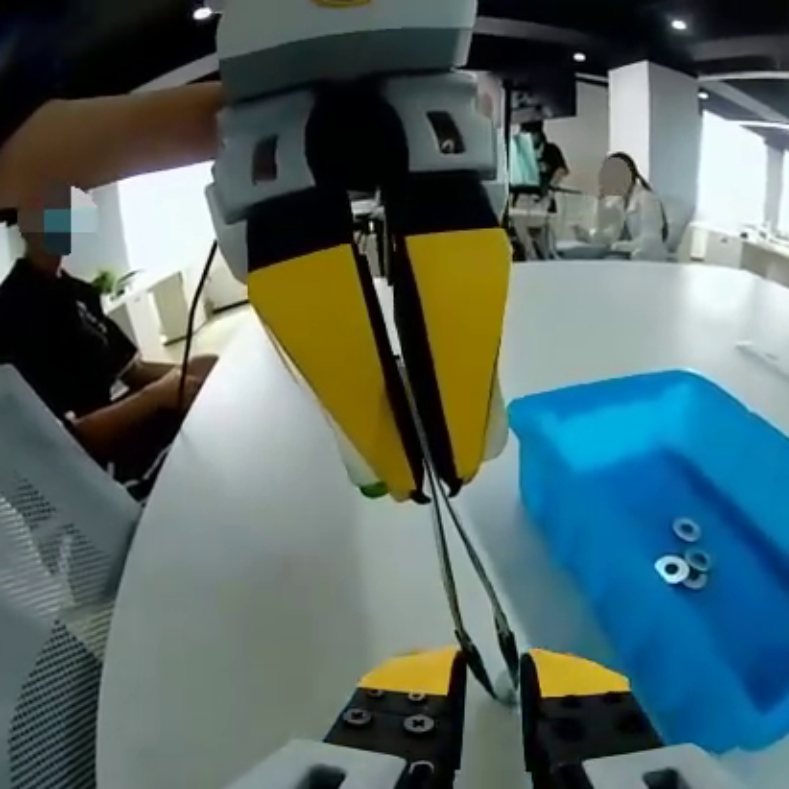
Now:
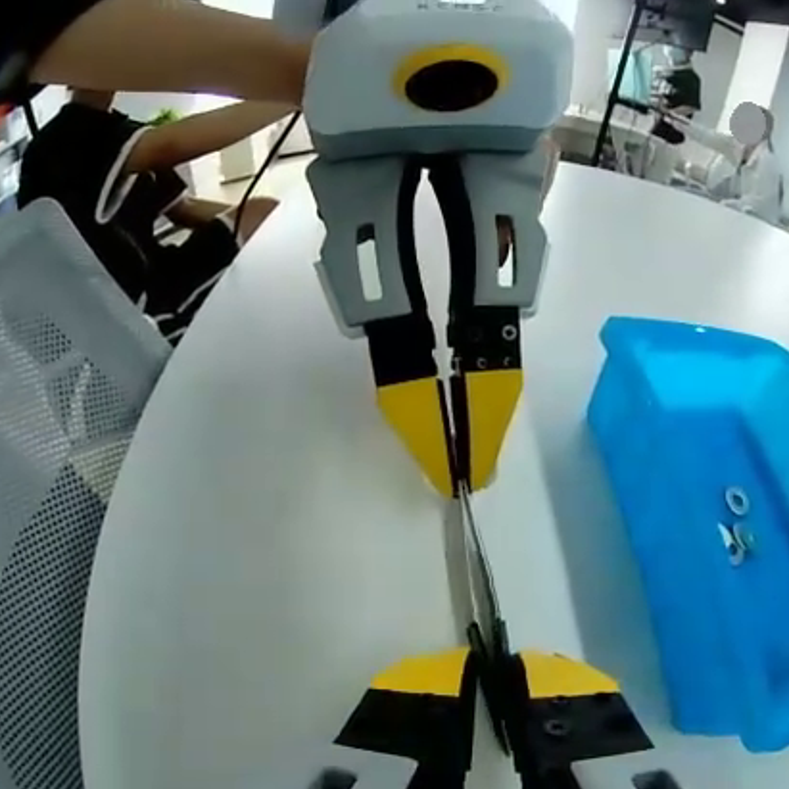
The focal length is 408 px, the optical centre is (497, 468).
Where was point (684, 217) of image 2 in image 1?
[589, 284]
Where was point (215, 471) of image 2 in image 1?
[198, 614]
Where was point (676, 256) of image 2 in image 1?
[585, 324]
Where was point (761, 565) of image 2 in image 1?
[725, 579]
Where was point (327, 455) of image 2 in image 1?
[293, 585]
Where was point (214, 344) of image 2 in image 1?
[179, 502]
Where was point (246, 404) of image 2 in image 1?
[216, 551]
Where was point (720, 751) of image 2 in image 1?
[740, 763]
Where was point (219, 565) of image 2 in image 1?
[214, 694]
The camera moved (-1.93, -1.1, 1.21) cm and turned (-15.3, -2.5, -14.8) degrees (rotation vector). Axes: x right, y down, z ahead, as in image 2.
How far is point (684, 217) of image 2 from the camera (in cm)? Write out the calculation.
Match in image 1: (589, 284)
Lens distortion: too large to triangulate
Estimated depth ≈ 45.4 cm
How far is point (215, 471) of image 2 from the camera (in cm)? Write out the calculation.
Match in image 1: (198, 614)
Lens distortion: too large to triangulate
Estimated depth ≈ 15.1 cm
